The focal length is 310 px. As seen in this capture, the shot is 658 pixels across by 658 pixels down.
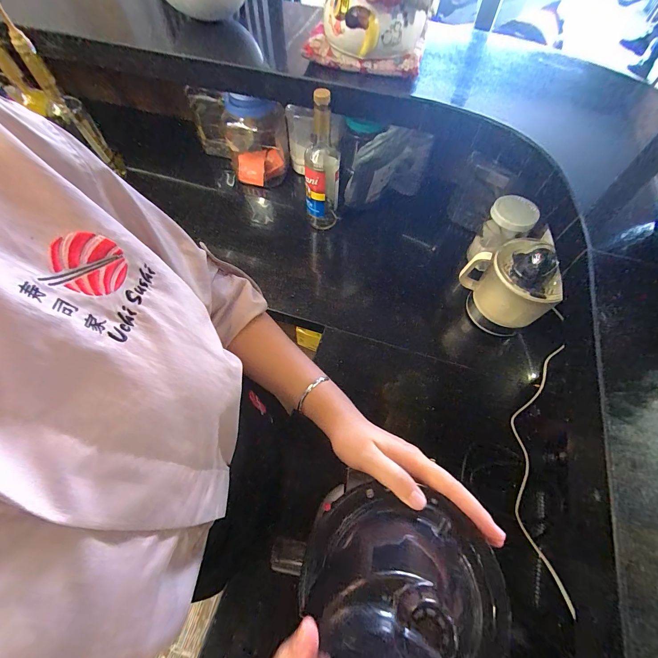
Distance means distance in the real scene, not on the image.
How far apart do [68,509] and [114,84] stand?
1.18m

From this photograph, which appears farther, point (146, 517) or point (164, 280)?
point (164, 280)

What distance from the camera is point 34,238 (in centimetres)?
16.6

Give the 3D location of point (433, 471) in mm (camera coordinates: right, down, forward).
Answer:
(93, 127, 276)

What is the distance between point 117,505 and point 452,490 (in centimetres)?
24.5

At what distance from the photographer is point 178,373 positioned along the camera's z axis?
200 mm

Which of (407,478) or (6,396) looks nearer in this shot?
(6,396)

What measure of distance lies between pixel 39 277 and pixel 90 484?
0.11m

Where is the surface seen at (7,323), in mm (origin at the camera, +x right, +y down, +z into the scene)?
(-149, -2, 143)

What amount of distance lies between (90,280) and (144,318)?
0.04m

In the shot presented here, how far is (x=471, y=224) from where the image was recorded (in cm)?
85.4

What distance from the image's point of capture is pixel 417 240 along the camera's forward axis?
962mm

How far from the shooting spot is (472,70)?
2.056 ft

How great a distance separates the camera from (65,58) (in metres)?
0.85

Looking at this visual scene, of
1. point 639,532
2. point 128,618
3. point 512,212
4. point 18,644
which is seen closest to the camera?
point 18,644

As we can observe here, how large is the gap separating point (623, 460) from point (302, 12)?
2.46 m

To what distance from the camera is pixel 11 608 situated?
0.13 m

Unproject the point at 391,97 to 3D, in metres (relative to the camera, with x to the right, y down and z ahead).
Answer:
(0.116, -0.426, 0.570)

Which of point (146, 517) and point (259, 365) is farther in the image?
point (259, 365)

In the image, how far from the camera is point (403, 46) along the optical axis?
0.56m

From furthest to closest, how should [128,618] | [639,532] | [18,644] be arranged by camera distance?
[639,532]
[128,618]
[18,644]

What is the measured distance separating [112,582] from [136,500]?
37mm

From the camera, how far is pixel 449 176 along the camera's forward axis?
0.75 m
